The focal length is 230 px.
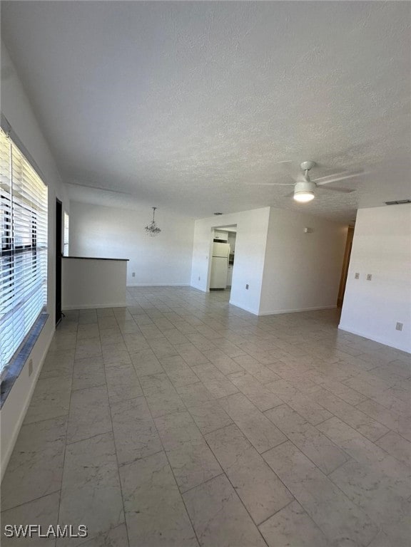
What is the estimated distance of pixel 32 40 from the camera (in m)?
1.16

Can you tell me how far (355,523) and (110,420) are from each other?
165 cm

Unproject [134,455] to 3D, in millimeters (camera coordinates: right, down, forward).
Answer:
(-465, 1195, 1515)

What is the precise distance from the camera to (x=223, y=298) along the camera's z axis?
6.50 meters

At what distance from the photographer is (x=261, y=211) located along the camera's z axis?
4961mm

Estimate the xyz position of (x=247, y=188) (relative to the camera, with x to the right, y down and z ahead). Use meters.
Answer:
(0.63, -1.29, 3.49)

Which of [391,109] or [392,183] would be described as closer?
[391,109]

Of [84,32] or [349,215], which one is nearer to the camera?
[84,32]

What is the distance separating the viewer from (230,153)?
7.55ft

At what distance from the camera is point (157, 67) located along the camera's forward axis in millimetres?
1270

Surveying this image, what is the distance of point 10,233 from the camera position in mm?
1520

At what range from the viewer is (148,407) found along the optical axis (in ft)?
6.47

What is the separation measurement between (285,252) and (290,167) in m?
2.86

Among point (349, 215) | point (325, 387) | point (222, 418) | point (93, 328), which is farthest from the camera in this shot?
point (349, 215)

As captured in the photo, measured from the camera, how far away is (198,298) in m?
6.33

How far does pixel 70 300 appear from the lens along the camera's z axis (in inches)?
178

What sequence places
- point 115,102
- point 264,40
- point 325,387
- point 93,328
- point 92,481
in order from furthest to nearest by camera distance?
point 93,328 > point 325,387 > point 115,102 > point 92,481 > point 264,40

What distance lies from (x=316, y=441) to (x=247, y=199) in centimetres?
361

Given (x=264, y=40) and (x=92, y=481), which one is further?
(x=92, y=481)

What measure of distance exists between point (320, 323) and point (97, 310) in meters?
4.60

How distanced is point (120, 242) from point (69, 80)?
219 inches

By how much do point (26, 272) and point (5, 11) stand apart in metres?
1.60

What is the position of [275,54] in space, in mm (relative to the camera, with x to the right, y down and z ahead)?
(339, -1069, 1126)
